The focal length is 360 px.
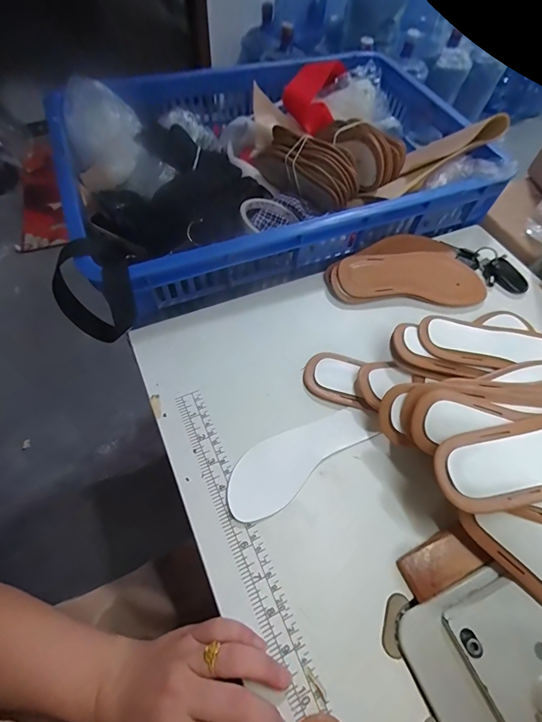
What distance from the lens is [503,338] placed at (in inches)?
14.55

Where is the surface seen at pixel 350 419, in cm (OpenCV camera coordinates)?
(8.1, 5.9, 36.2)

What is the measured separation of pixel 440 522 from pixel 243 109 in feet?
2.321

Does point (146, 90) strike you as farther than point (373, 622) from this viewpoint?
Yes

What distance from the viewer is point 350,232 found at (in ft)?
1.532

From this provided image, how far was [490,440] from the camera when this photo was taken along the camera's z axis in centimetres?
27.9

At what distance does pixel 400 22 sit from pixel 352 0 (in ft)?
0.700

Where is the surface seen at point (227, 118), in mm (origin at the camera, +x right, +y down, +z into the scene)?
(-78, -435, 638)

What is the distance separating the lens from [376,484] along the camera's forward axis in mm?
335

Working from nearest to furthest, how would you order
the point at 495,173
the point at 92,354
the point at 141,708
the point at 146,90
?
the point at 141,708, the point at 495,173, the point at 146,90, the point at 92,354

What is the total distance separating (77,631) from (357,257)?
47.1cm

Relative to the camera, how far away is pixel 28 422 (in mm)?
1168

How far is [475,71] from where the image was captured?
1.687 m

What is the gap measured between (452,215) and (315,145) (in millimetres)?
227

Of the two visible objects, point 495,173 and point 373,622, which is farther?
point 495,173

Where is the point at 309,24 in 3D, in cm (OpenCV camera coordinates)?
(16.6, -146.6, 155.0)

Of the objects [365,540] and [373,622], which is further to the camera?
[365,540]

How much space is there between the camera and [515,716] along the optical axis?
24.3 centimetres

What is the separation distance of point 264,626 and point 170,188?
523 mm

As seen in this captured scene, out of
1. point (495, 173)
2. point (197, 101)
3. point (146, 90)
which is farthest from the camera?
point (197, 101)

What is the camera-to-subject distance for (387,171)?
496 mm

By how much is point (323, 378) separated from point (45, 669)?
13.08 inches

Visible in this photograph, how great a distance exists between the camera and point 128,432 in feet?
3.436
